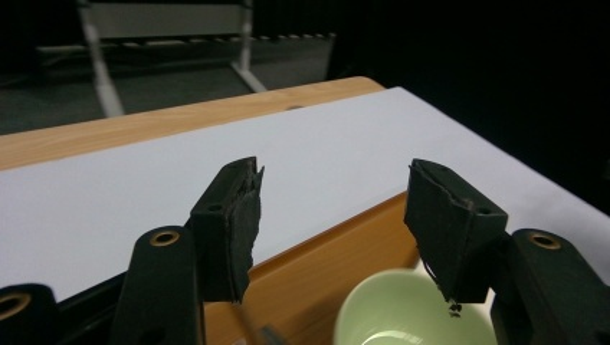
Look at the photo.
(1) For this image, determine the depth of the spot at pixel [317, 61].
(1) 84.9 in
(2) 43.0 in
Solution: 1
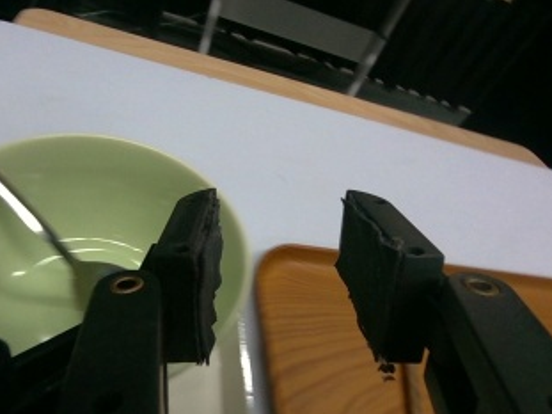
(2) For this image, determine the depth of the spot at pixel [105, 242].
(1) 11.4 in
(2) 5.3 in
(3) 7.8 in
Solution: 3
